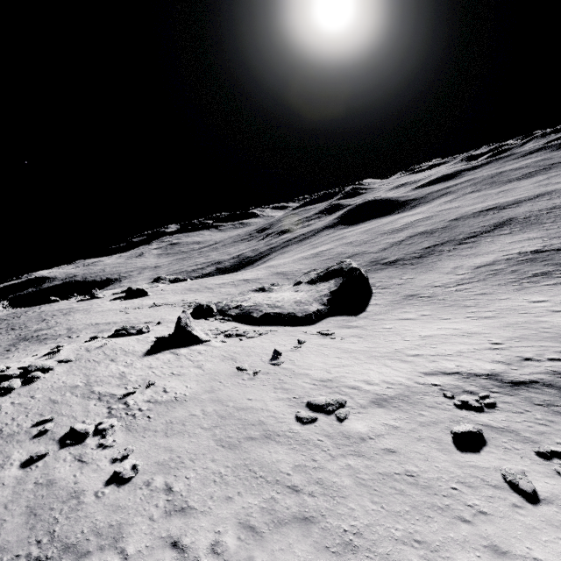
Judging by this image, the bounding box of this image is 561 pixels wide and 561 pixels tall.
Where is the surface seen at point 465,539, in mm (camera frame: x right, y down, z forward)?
(5254, 7341, 7949)

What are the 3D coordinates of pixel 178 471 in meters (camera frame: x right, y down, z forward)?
(-4.04, 7.54, 11.09)

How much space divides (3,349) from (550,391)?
5343 cm

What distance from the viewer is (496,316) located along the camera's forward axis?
25.4 m

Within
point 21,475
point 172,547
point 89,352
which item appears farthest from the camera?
point 89,352

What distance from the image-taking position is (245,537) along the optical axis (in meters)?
8.44

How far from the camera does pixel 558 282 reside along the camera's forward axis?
29.8 meters

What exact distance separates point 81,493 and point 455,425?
1554 cm

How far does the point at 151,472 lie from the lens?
11094 millimetres

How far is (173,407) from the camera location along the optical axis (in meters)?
15.4

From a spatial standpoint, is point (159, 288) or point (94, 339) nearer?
point (94, 339)

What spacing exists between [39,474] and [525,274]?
4659 centimetres

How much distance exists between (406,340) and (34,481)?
24.0 m

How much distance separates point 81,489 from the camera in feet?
34.2

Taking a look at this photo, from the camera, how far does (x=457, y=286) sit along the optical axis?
37.8 meters

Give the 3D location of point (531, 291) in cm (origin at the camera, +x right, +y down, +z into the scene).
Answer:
(2648, 116, 2958)

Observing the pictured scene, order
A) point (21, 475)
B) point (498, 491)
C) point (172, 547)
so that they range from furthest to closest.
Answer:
point (21, 475) → point (498, 491) → point (172, 547)

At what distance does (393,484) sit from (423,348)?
13.7 meters

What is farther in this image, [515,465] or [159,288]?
[159,288]

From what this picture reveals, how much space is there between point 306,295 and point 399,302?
42.1ft

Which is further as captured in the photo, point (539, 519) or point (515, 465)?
point (515, 465)

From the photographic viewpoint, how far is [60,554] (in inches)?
329

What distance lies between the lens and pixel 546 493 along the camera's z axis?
9.26m
